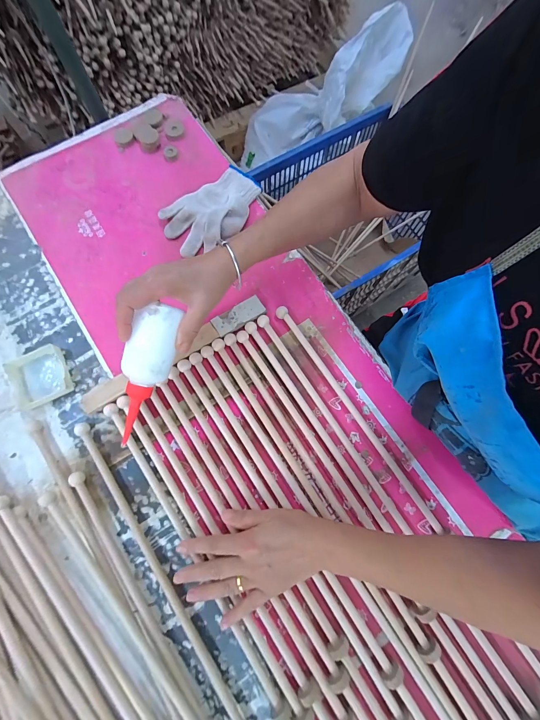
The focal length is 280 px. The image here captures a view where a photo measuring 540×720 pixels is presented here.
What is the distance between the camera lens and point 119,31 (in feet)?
2.83

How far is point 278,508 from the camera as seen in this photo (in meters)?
0.36

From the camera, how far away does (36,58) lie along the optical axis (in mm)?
852

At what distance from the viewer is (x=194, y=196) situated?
0.48 m

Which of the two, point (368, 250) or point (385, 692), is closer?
point (385, 692)

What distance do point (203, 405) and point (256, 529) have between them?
6.92 inches

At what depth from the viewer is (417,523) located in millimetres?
376

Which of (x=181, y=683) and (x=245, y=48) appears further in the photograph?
(x=245, y=48)

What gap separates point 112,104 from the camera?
1011mm

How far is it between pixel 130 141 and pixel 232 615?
747mm

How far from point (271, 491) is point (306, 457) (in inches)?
2.62

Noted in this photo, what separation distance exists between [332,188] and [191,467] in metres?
0.41

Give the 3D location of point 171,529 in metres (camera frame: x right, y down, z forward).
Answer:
(-0.132, 0.226, 0.377)

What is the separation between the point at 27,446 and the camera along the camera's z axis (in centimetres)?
40.0

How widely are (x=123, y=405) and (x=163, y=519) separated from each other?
16.6 cm

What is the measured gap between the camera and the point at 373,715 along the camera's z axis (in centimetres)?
31.9

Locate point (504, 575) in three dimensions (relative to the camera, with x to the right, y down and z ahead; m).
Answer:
(0.211, 0.194, 0.247)

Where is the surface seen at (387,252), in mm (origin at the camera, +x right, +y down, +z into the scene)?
(473, -430, 1121)

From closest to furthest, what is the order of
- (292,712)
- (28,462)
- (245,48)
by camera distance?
(292,712) < (28,462) < (245,48)

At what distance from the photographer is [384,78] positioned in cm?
93.5

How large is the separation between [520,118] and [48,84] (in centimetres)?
133.5

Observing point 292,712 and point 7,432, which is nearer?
point 292,712

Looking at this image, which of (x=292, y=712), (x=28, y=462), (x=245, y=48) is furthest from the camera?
(x=245, y=48)
